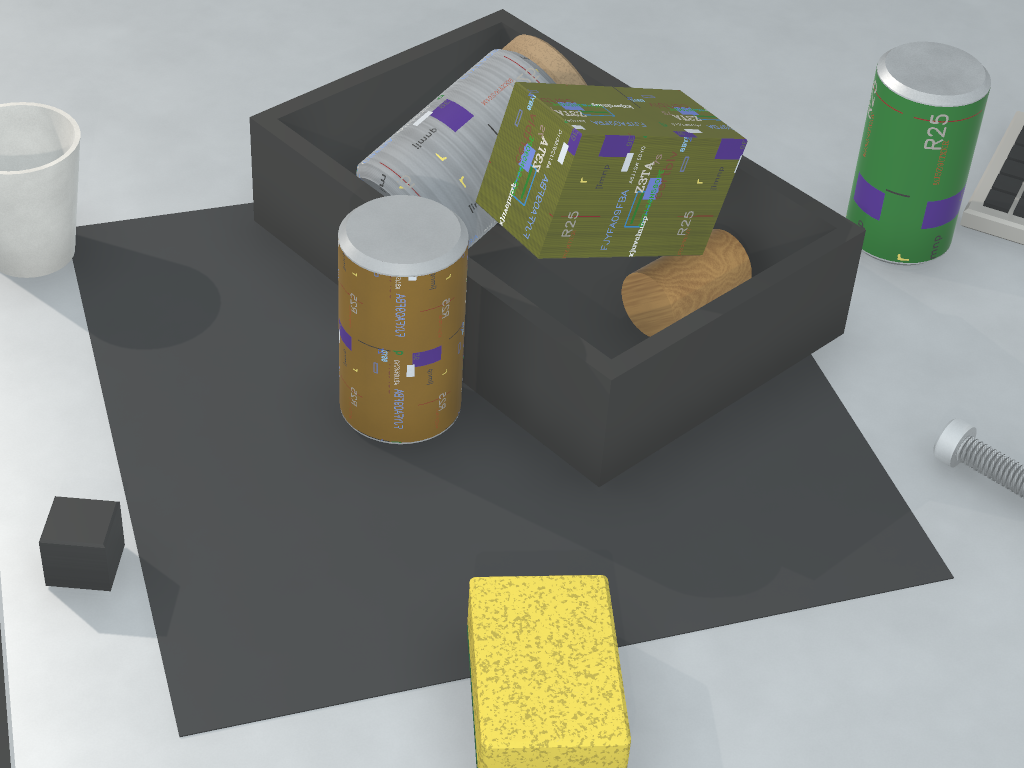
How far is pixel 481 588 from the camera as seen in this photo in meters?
0.91

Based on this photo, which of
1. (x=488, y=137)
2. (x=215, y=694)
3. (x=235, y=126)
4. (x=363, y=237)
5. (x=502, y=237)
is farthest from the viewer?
(x=235, y=126)

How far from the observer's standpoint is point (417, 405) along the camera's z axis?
3.318 feet

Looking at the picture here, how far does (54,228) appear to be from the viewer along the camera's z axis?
110.4 cm

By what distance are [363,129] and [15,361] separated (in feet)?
0.85

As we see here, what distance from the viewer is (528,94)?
1023mm

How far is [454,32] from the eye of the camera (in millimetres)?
1208

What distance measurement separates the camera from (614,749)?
0.85 meters

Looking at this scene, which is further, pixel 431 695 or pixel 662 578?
pixel 662 578

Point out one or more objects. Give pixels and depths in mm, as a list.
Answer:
- box [608,171]: 1018 mm
- can [401,318]: 970 mm

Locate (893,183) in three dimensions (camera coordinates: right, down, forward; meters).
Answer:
(0.225, -0.118, 1.137)

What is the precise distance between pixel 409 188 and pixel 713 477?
23.1 centimetres

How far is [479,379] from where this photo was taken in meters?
1.06

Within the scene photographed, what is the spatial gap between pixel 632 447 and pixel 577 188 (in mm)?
139

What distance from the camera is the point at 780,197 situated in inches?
43.19

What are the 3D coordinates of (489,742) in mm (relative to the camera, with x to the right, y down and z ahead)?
(-10, 156, 840)

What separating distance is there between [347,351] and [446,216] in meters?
0.09

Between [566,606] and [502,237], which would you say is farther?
[502,237]
